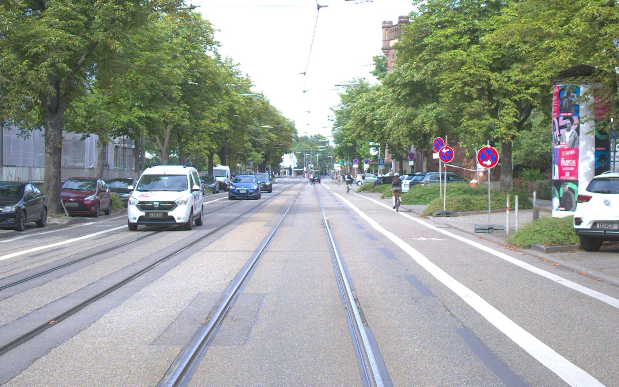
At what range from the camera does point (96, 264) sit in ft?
60.2

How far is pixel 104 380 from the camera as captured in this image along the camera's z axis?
26.6ft

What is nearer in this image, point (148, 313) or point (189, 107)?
point (148, 313)

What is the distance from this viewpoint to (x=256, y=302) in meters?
13.1

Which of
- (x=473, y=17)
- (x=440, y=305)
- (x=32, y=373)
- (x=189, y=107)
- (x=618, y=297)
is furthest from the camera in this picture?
(x=189, y=107)

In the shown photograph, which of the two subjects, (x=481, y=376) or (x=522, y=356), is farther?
(x=522, y=356)

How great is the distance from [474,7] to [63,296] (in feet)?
111

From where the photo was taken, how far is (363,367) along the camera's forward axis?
8786 millimetres

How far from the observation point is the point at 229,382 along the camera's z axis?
797 cm

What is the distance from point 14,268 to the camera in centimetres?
1774

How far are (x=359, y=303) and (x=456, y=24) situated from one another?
33031 millimetres

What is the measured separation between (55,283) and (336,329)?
19.2ft

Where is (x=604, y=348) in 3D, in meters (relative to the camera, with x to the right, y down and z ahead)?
(2.68, 1.42, 9.95)

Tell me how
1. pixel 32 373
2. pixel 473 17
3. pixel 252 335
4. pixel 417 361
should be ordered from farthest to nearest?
pixel 473 17
pixel 252 335
pixel 417 361
pixel 32 373

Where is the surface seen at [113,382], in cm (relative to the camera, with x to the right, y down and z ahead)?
(-139, 138, 795)

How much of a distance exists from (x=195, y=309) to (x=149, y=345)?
263 centimetres

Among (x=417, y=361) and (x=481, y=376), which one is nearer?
(x=481, y=376)

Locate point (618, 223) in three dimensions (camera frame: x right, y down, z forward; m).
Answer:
(5.98, 0.65, 21.22)

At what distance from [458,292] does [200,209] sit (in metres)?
16.4

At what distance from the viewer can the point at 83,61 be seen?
122ft

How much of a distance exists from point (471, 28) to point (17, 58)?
59.3ft

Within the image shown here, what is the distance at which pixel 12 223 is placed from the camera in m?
30.8

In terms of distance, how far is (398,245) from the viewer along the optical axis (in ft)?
77.9
